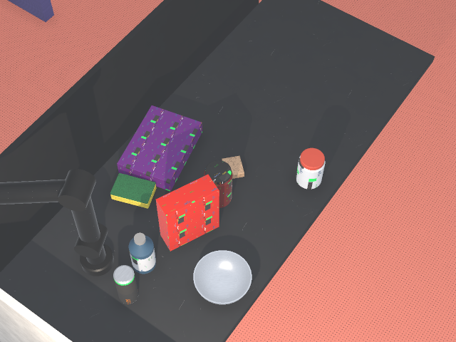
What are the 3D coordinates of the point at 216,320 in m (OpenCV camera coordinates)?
(-0.031, 0.394, 2.001)

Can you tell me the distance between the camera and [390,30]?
341.5 cm

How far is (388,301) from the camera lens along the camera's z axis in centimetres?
270.3

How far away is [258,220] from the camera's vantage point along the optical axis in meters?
2.167

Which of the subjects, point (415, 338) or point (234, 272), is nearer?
point (234, 272)

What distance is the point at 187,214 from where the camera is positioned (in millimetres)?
1997

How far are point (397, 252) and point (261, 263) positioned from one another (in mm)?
896

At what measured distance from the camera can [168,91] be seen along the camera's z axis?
260.5cm

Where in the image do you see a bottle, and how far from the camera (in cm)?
(142, 254), 198.3 cm

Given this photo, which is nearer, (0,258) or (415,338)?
(0,258)

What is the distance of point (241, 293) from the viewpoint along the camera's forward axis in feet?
6.632

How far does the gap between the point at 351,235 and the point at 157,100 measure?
2.945ft

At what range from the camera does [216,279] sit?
206.1 cm

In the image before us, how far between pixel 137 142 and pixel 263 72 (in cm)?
50.1

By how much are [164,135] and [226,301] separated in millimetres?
553

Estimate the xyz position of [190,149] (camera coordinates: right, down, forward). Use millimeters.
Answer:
(-112, -65, 2269)

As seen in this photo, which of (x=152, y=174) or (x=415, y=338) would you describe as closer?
(x=152, y=174)

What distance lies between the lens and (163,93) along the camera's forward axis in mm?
2581
